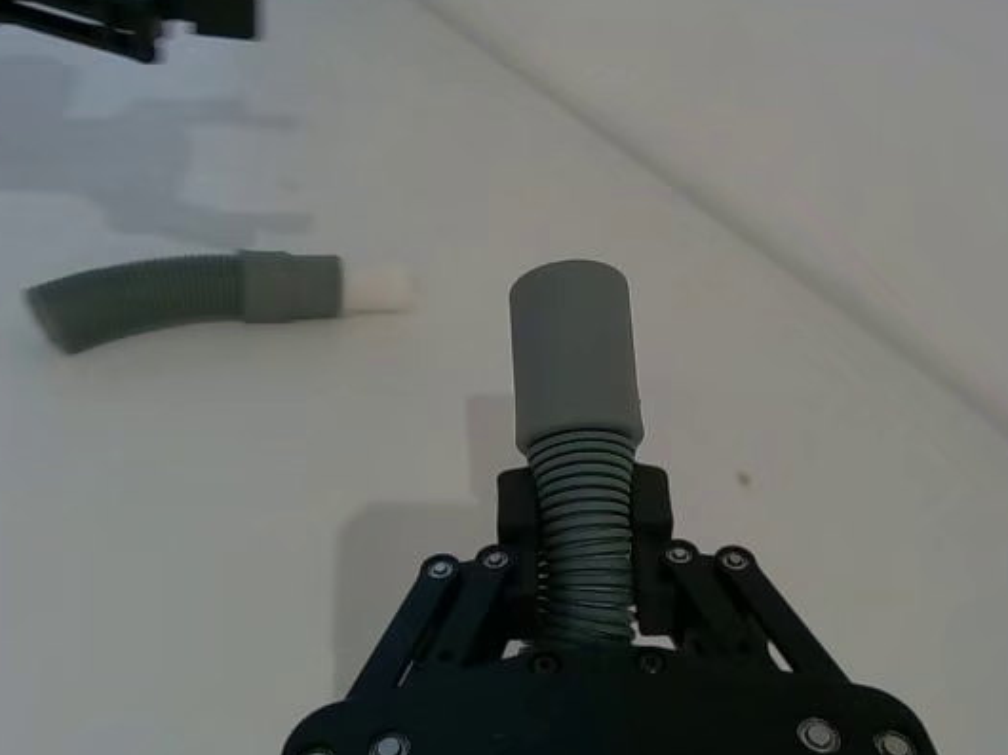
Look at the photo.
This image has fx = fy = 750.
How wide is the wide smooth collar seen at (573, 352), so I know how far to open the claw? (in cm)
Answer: 2.8 centimetres
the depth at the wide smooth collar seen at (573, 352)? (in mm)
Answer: 168 millimetres
